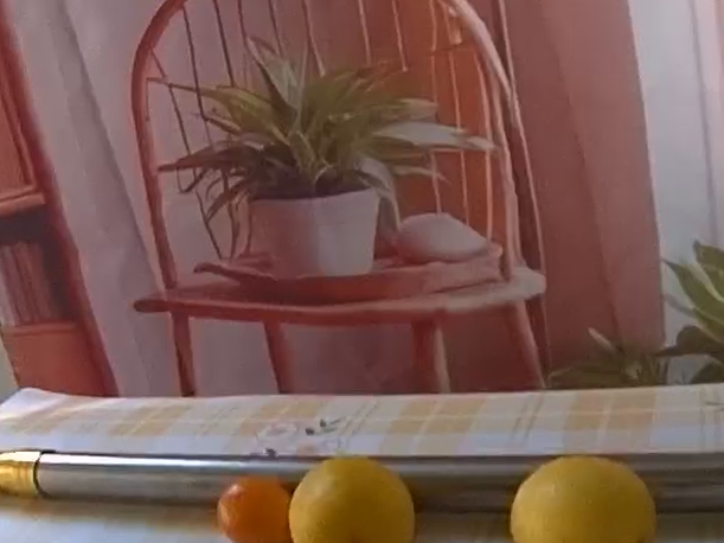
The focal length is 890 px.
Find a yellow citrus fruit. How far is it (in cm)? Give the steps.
Location: (583, 513)
Edges: (511, 528), (654, 508)
Apparent size = √((654 - 511)² + (528 - 508)²) = 144 px
Actual size ≈ 5.8 cm
Distance = focal length × actual size / apparent size = 890 × 5.8 / 144 = 35.8 cm
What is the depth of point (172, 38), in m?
0.81
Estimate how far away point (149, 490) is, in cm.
47.6
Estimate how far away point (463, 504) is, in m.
0.41
